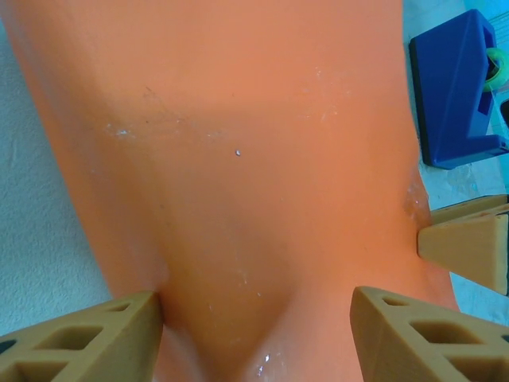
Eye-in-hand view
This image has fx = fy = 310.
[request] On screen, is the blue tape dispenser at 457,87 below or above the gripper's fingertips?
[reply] above
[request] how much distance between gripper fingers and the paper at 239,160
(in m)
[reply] 0.044
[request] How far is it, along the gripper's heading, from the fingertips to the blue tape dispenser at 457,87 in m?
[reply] 0.263
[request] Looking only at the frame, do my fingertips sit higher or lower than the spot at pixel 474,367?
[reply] higher
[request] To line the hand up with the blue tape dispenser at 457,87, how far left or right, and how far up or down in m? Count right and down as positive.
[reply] [0.210, -0.027]
